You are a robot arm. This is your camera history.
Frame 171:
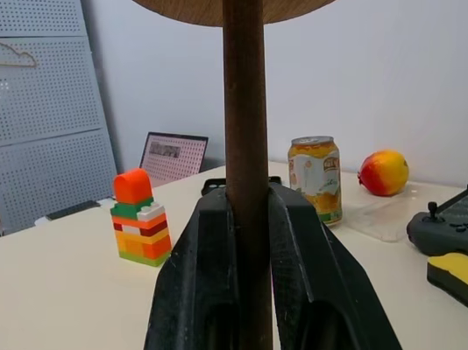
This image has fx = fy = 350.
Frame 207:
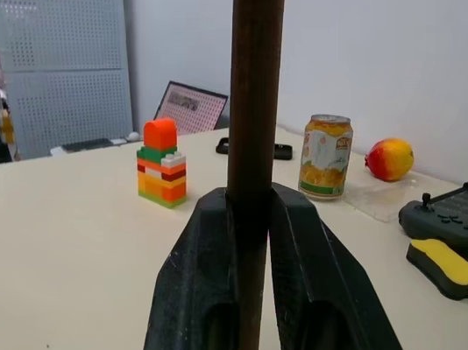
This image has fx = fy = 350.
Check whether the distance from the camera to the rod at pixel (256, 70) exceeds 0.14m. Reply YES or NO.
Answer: NO
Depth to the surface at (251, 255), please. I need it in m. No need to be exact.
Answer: 0.10m
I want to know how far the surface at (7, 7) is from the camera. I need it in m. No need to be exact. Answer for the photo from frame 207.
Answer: 1.11m
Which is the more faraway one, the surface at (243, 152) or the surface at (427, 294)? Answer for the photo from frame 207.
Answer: The surface at (427, 294)
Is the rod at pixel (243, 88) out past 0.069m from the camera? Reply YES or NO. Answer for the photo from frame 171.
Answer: YES
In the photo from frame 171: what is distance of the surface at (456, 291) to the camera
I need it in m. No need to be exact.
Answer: 0.31m
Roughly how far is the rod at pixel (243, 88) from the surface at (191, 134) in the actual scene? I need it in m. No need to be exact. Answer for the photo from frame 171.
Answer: 0.95m
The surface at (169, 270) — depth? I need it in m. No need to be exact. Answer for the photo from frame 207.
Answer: 0.07m
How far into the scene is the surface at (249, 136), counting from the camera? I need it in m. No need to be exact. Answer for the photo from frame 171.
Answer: 0.09m
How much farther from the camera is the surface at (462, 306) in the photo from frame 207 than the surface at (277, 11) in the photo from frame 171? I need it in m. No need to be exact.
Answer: 0.18m
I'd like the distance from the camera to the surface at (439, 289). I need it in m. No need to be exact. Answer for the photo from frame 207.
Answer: 0.34m
